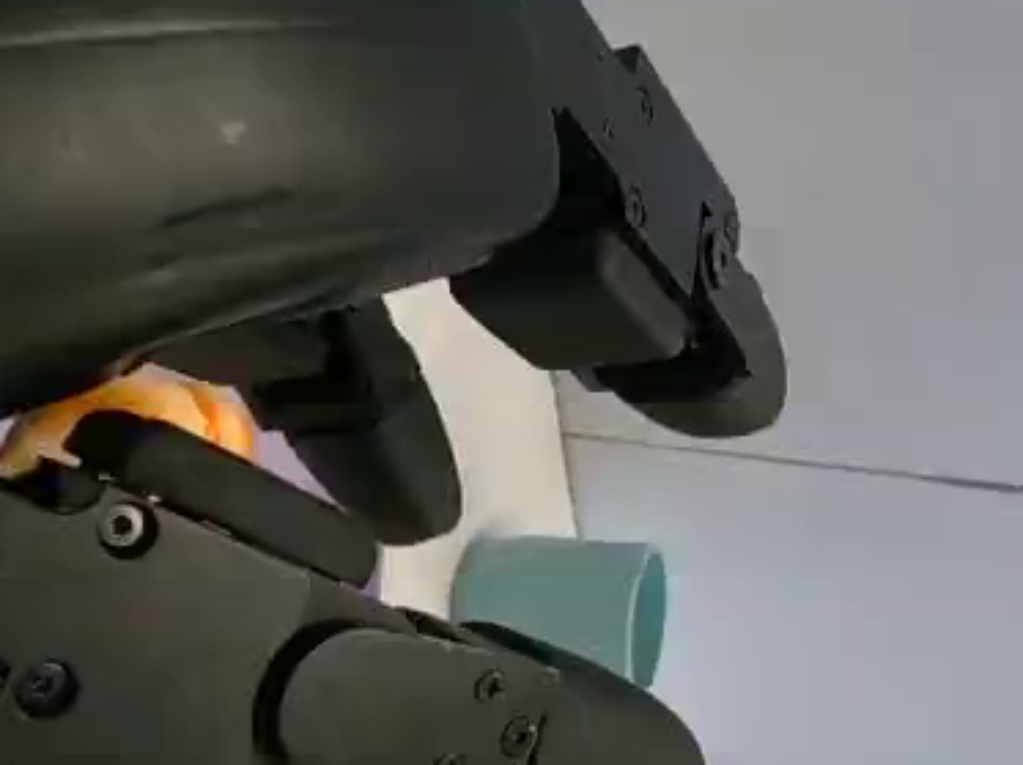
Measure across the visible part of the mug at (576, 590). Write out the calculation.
Real span ~ 11.4 cm
Edge pixels: (464, 551), (663, 621)
Apparent span = sqrt((663 - 464)**2 + (621 - 551)**2) = 211 px
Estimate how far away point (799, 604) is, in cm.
69.9
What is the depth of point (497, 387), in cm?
59.4
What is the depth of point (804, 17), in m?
0.476
